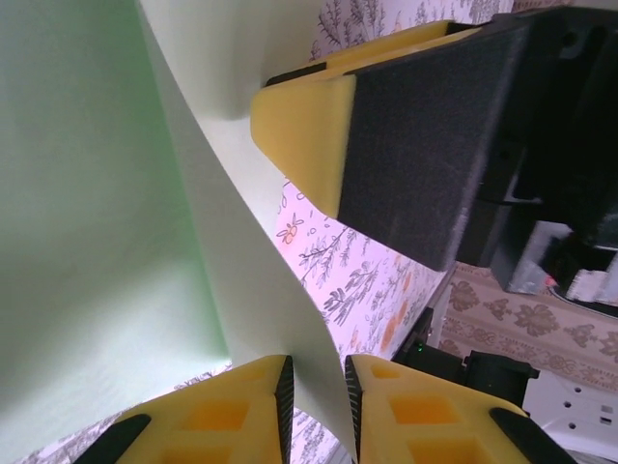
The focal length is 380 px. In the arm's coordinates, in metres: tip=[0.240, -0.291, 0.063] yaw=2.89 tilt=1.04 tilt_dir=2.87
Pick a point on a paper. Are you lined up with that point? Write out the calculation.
Paper: pixel (268, 316)
Spot straight below the gripper: (318, 370)
Gap right in the picture ≈ 0.004 m
Gap up in the picture ≈ 0.007 m
Picture right, in the arm's axes = (cos(yaw), sin(yaw)) = (cos(2.89), sin(2.89)) = (-0.969, 0.249)
Picture up, in the arm's axes = (-sin(yaw), cos(yaw)) = (-0.249, -0.969)
Move = gap right × picture right + gap up × picture up = 0.004 × (-0.969, 0.249) + 0.007 × (-0.249, -0.969) = (-0.006, -0.006) m
Target = tip + move = (0.240, -0.291) + (-0.006, -0.006) = (0.234, -0.297) m
Length of the move = √((-0.006)² + (-0.006)²) = 0.008 m
Lined up (within 0.02 m)? 0.008 < 0.02, so yes
